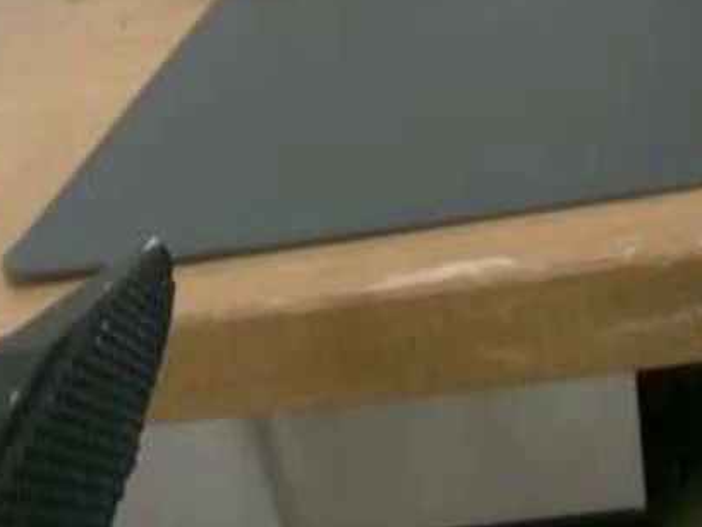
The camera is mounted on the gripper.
> closest to cam between point (570, 234) and point (95, 313)?
Options: point (570, 234) | point (95, 313)
point (95, 313)
> What depth does the camera see point (134, 170) at?
Options: 43.6 centimeters | 26.1 centimeters
26.1 centimeters
> Give me the range from the camera to point (689, 4).
Options: 25.1 centimeters | 16.6 centimeters
25.1 centimeters
> How far is point (601, 457) from where the picture was taken?
Options: 188.3 centimeters | 103.5 centimeters | 342.7 centimeters | 623.7 centimeters
103.5 centimeters
> How distant is point (620, 107) from point (601, 457)?
Options: 190.5 centimeters | 412.8 centimeters | 87.9 centimeters
87.9 centimeters
> Point (95, 313) is how far from point (105, 134)?
Options: 4.3 centimeters | 19.7 centimeters | 9.3 centimeters | 2.0 centimeters
19.7 centimeters
